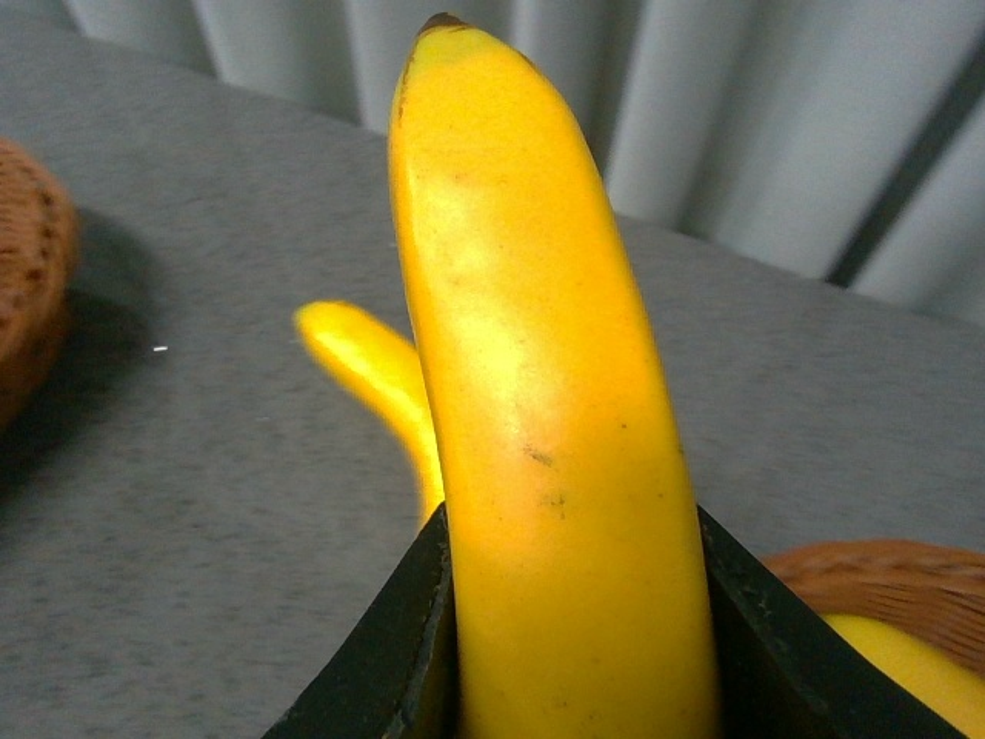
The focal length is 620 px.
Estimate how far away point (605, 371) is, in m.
0.074
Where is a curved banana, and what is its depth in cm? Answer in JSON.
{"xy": [582, 611], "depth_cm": 6.7}
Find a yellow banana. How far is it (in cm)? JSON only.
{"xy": [371, 361], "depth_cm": 28.4}
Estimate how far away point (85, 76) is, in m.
0.491
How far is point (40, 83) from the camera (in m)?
0.483
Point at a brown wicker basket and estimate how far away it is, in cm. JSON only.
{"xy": [921, 588], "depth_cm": 19.7}
